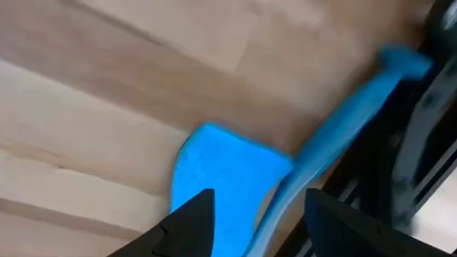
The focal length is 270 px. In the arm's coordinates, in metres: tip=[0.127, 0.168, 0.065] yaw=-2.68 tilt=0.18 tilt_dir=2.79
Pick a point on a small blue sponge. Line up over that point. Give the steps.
Small blue sponge: at (226, 163)
Where the gripper would land: (237, 116)
Offset right in the image ≈ -0.009 m
Offset up in the image ≈ -0.023 m
Image right, in the arm's axes = (cos(yaw), sin(yaw)) = (cos(-2.68), sin(-2.68)) = (-0.895, -0.445)
Image up, in the arm's axes = (-sin(yaw), cos(yaw)) = (0.445, -0.895)
Move = offset right × image right + offset up × image up = -0.009 × (-0.895, -0.445) + (-0.023) × (0.445, -0.895) = (-0.002, 0.025) m
New position = tip + move = (0.127, 0.168) + (-0.002, 0.025) = (0.125, 0.193) m
Distance to move = √((-0.002)² + 0.025²) = 0.025 m
Lined up before the move (within 0.02 m)? 0.025 ≥ 0.02, so no
